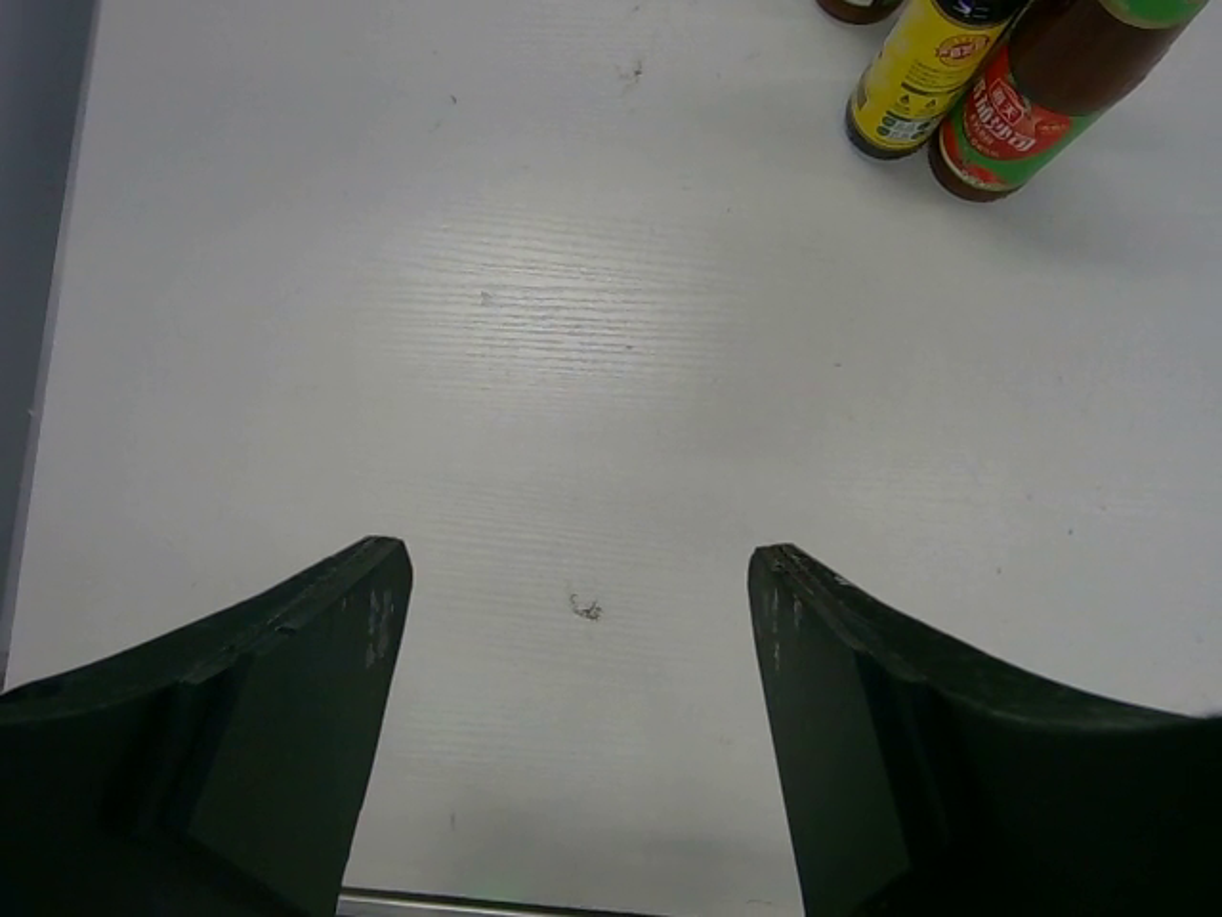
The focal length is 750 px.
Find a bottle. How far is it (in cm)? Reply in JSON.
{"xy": [1075, 56], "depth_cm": 26.6}
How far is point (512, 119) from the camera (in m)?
0.378
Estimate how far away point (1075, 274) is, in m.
0.365
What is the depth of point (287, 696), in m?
0.093
